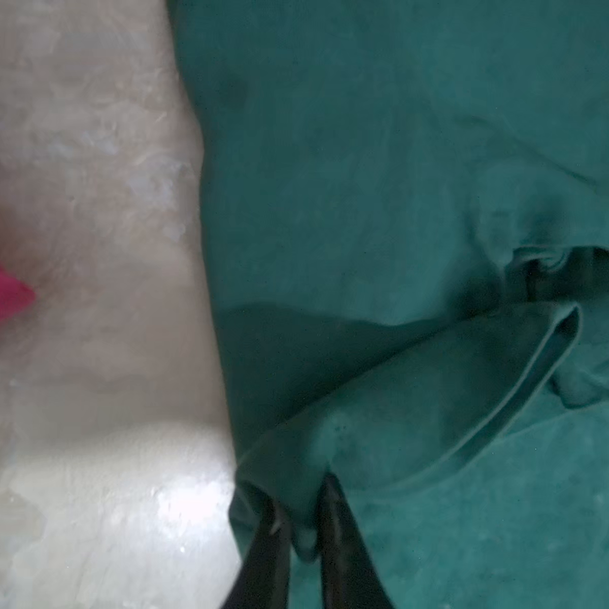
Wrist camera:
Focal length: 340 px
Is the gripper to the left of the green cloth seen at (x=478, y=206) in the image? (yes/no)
yes
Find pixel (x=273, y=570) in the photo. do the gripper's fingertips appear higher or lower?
higher
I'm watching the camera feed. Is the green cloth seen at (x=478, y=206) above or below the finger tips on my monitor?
above
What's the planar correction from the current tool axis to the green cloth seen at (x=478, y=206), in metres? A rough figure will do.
0.06 to the right, 0.06 up
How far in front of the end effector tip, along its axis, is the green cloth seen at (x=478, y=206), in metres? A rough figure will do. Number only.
0.06
